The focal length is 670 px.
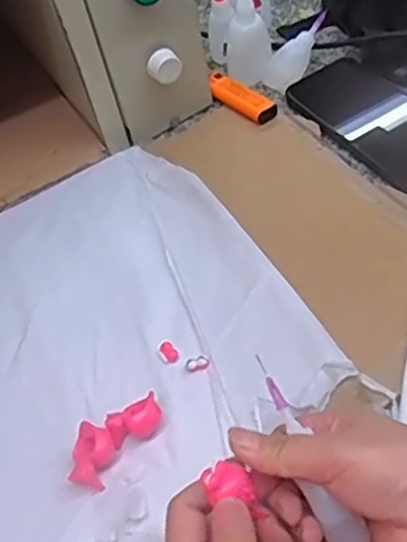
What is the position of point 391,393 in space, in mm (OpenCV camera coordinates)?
(114, 74, 403)

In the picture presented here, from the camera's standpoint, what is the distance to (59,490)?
0.398m

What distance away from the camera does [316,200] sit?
50.6 cm

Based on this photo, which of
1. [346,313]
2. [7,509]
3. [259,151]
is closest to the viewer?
[7,509]

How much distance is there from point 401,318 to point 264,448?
0.153 m

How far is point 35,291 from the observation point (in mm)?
491

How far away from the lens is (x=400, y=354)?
0.420 meters

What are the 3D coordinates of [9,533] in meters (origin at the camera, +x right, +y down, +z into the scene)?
(-0.106, 0.144, 0.385)

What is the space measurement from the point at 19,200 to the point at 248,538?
34.3 centimetres

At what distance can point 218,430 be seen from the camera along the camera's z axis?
15.97 inches

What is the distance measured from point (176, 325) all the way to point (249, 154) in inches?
6.90

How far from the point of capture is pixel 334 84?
63.0cm

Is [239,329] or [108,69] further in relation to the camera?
[108,69]

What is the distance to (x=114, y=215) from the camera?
522mm

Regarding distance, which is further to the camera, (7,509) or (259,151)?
(259,151)

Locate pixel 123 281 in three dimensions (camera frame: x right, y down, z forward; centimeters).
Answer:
(-5.6, 0.7, 48.4)

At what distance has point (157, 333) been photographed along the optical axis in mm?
452

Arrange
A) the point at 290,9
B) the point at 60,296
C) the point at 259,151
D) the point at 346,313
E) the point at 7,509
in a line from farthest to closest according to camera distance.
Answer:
the point at 290,9 > the point at 259,151 > the point at 60,296 > the point at 346,313 > the point at 7,509

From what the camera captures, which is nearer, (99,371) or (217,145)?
(99,371)

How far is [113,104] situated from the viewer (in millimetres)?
552

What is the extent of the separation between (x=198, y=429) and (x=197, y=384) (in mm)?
30

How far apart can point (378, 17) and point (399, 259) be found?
280mm

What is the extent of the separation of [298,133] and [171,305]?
0.674 feet
